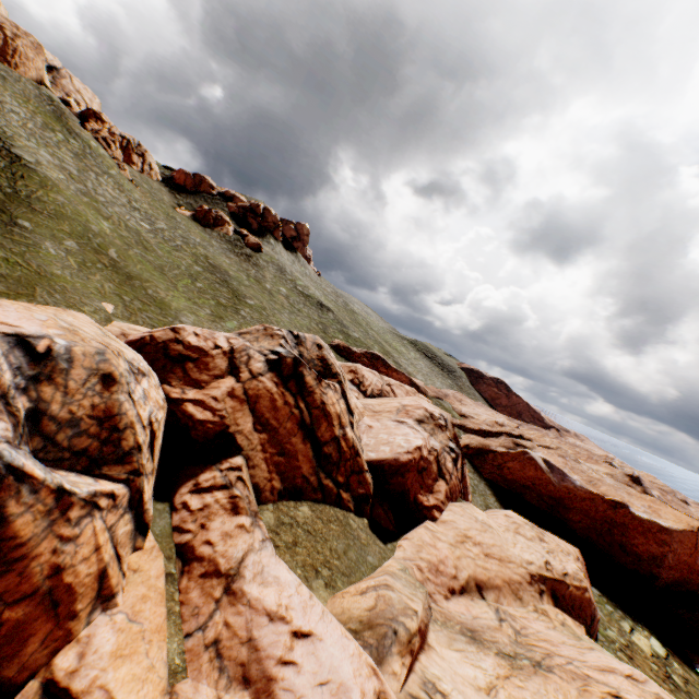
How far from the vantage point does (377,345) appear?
64.4 m

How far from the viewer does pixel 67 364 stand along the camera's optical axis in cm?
1080

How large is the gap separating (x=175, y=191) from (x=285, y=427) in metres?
60.5

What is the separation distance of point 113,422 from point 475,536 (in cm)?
2329

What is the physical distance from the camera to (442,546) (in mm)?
22156

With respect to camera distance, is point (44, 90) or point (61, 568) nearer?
point (61, 568)

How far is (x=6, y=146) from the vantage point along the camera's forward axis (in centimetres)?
2958

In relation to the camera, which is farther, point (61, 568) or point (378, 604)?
point (378, 604)

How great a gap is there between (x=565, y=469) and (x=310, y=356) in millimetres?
35396

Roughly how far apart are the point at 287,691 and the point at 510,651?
39.8ft

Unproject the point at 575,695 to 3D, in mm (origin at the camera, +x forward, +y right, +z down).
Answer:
(14758, 9523, 14596)

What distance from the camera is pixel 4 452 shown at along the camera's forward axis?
818cm

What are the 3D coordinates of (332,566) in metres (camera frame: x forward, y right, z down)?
(17.30, -0.84, 10.73)

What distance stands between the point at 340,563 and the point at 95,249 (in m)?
29.3

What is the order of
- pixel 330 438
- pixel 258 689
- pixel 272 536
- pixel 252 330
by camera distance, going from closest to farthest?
1. pixel 258 689
2. pixel 272 536
3. pixel 330 438
4. pixel 252 330

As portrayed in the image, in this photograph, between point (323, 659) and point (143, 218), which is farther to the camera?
point (143, 218)

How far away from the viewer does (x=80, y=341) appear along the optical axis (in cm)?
1161

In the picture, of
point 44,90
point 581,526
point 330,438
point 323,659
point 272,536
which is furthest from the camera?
point 44,90

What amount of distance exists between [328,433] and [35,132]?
4390cm

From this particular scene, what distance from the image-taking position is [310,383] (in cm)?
2252

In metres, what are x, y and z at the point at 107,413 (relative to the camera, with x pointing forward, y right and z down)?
(11.62, -8.04, 2.12)

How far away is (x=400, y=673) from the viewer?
12664 millimetres

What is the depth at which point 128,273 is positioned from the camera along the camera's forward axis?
2877 cm
